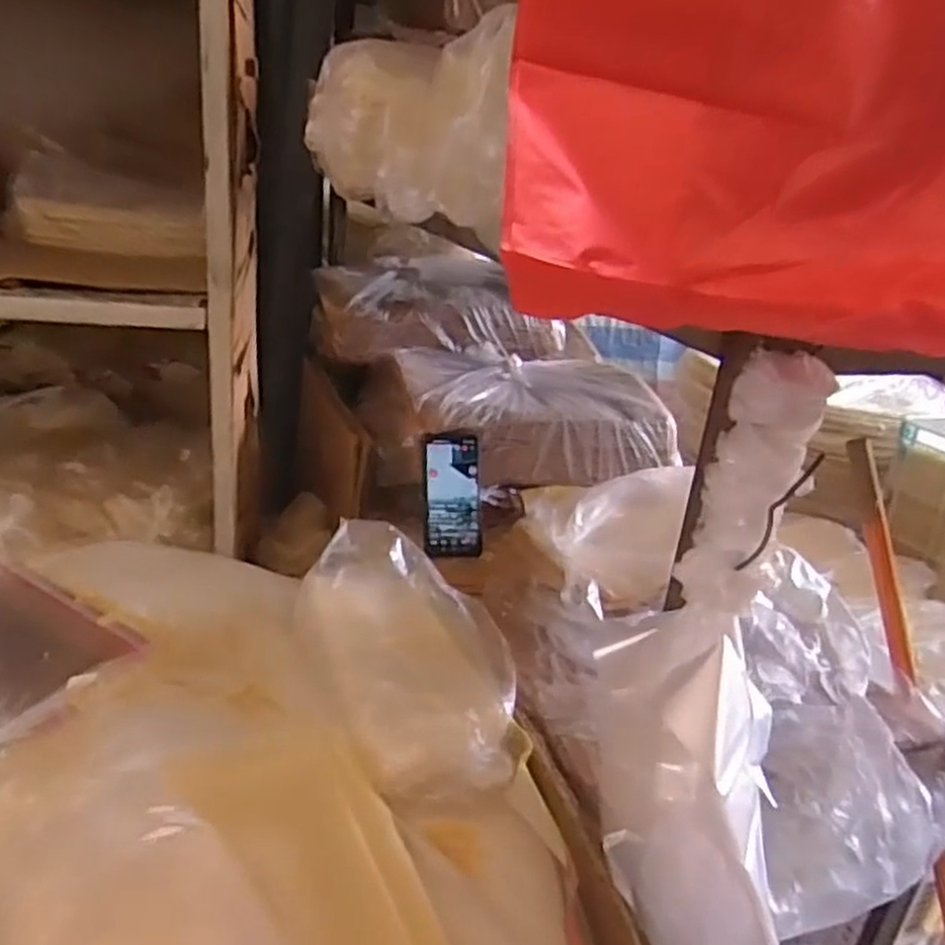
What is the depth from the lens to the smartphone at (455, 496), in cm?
101.2
